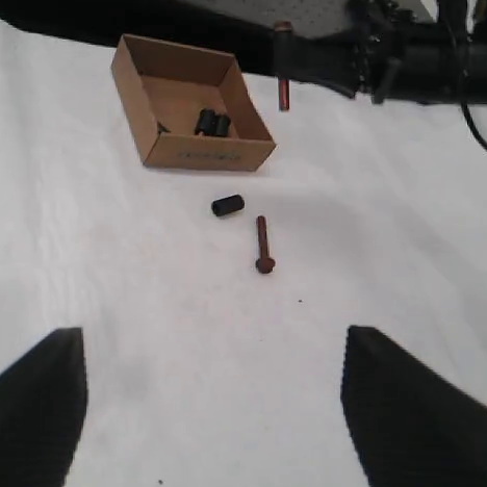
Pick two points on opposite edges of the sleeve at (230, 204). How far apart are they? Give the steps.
True span ≈ 3.8 cm
Edges: (211, 210), (243, 201)
Apparent span = √((243 - 211)² + (210 - 201)²) = 33 px
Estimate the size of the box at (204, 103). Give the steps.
True span ≈ 16.4 cm
Edges: (119, 100), (254, 106)
Apparent span = √((254 - 119)² + (106 - 100)²) = 135 px
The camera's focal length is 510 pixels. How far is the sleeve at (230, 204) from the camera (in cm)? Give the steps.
Depth = focal length × true span / apparent span = 510 × 3.8 / 33 = 58.7 cm
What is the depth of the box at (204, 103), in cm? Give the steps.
Depth = focal length × true span / apparent span = 510 × 16.4 / 135 = 62.0 cm
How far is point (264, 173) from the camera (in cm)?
63.9
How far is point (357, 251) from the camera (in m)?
0.632
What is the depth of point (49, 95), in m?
0.551
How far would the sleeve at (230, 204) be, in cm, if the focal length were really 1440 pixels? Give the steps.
Depth = focal length × true span / apparent span = 1440 × 3.8 / 33 = 165.8 cm
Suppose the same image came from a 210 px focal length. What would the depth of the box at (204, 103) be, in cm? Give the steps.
Depth = focal length × true span / apparent span = 210 × 16.4 / 135 = 25.5 cm
